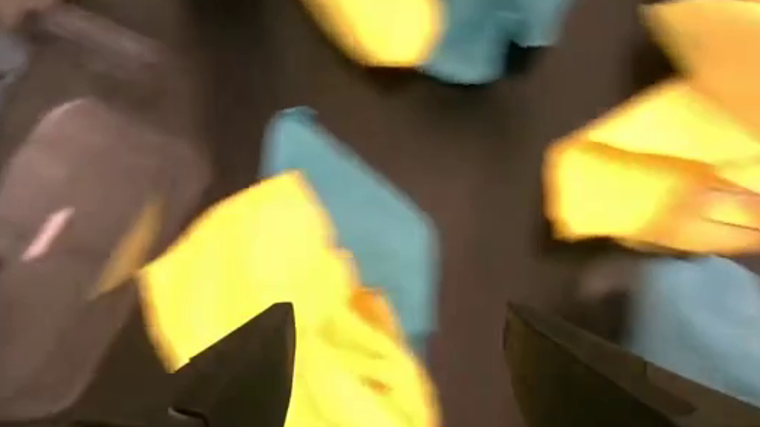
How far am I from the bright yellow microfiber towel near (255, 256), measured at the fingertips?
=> My estimate: 8.1 in.
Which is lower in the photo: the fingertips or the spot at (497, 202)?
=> In the photo, the fingertips appear lower than the spot at (497, 202).
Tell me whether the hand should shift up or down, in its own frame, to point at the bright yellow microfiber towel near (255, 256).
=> You'd move down.
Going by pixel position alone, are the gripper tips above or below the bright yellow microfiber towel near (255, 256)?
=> In the photo, the gripper tips are below the bright yellow microfiber towel near (255, 256).
